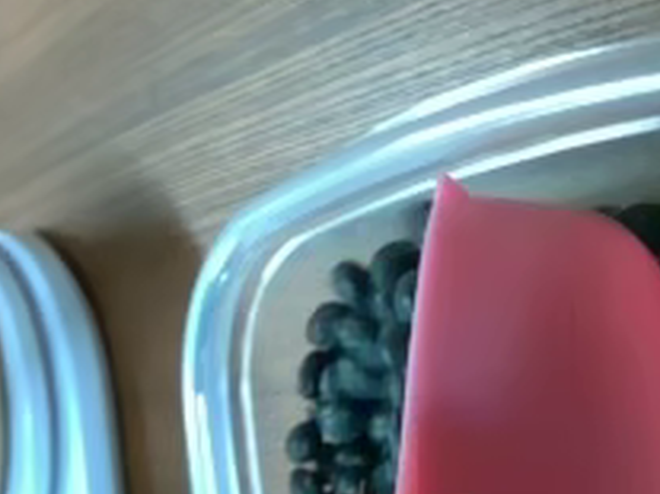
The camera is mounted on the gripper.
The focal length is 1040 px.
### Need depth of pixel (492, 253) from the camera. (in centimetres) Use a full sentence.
From where the picture was taken, pixel (492, 253) is about 13.0cm away.

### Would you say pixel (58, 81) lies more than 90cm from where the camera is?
No

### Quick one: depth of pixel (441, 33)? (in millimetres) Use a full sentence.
The range from the camera to pixel (441, 33) is 257mm.

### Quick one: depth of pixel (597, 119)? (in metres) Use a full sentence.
From where the picture was taken, pixel (597, 119) is about 0.139m away.

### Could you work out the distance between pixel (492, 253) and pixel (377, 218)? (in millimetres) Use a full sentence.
From pixel (492, 253) to pixel (377, 218) it is 63mm.

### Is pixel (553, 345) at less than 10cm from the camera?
No

